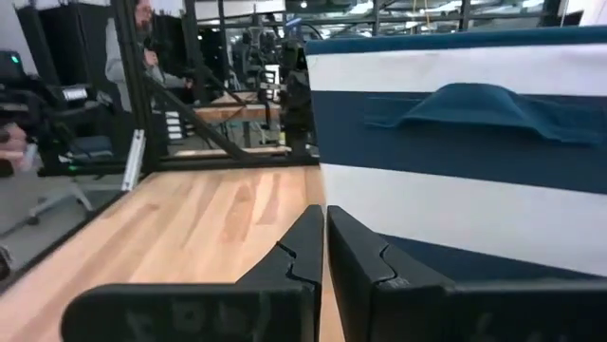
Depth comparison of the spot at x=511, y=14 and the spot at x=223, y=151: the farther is the spot at x=511, y=14.
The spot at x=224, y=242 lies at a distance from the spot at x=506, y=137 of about 374 mm.
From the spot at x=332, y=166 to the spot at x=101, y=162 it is 739 mm.
